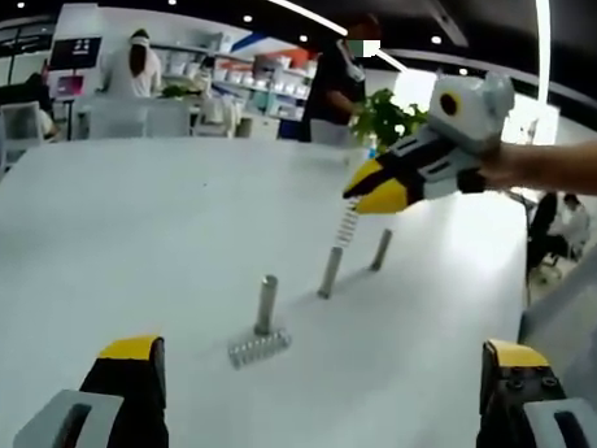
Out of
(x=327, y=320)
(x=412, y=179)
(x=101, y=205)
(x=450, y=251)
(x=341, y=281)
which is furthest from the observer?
(x=450, y=251)

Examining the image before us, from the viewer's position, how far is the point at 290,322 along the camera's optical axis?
0.811ft

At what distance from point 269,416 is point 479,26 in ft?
15.16

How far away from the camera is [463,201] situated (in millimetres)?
953

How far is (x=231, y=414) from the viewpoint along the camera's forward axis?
149mm

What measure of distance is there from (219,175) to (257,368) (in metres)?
0.51

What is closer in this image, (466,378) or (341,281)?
(466,378)

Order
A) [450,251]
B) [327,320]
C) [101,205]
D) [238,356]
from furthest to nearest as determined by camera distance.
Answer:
[450,251] > [101,205] > [327,320] > [238,356]

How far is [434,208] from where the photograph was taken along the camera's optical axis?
0.75m

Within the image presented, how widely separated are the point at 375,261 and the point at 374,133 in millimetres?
662

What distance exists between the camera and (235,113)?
2746 mm

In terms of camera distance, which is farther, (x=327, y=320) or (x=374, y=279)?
(x=374, y=279)

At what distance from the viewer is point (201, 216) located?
0.42 metres

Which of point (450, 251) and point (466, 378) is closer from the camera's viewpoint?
point (466, 378)

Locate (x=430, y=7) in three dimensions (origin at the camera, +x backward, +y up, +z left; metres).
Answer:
(-2.602, 3.042, -1.734)

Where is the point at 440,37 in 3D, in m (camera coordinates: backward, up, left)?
(-3.352, 3.154, -2.287)

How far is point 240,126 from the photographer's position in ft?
9.83

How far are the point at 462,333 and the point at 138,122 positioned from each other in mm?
1216

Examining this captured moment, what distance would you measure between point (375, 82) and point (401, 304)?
5873mm

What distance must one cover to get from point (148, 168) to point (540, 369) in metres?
0.73

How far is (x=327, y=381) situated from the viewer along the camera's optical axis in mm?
190

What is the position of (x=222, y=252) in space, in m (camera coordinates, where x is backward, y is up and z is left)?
(-0.337, -0.036, 0.096)

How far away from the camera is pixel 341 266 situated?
358mm
